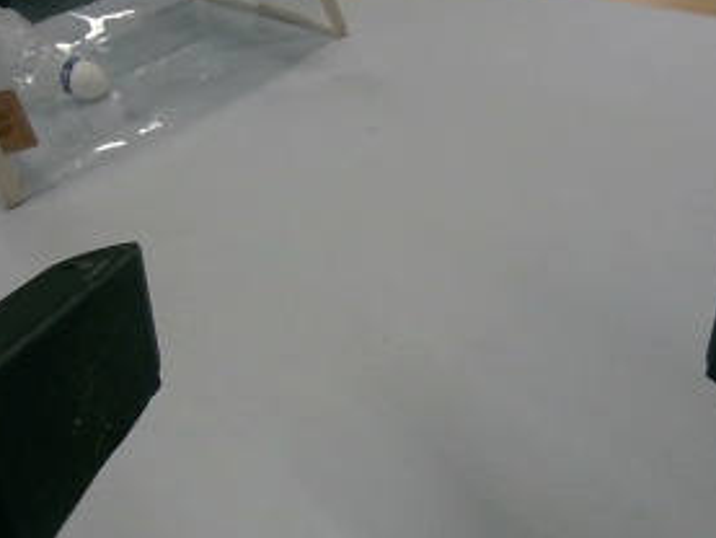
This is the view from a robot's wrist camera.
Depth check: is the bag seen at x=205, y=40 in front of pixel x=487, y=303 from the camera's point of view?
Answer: No
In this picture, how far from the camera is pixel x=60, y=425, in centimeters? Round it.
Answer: 7 centimeters
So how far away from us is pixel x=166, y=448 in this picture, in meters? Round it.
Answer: 0.19 meters
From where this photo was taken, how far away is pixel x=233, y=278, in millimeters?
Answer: 248 millimeters
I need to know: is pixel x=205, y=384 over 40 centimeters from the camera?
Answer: No
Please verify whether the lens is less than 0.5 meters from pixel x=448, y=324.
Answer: Yes
